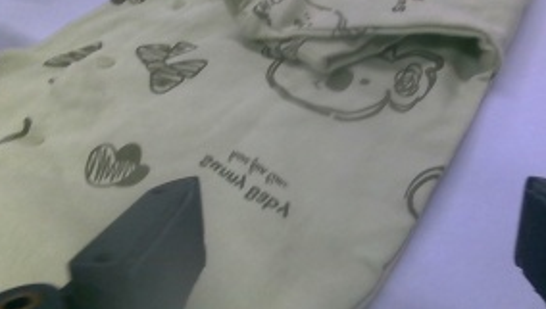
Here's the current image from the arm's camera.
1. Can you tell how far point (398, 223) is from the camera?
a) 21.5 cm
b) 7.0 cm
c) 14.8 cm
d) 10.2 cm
c) 14.8 cm
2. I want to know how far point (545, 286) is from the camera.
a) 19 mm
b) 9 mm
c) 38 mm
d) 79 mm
d) 79 mm
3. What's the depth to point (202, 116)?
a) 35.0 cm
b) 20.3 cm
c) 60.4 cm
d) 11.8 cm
b) 20.3 cm
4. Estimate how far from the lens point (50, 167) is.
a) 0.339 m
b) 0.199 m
b) 0.199 m
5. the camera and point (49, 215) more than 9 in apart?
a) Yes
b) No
b) No
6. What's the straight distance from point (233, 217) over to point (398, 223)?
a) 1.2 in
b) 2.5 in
b) 2.5 in
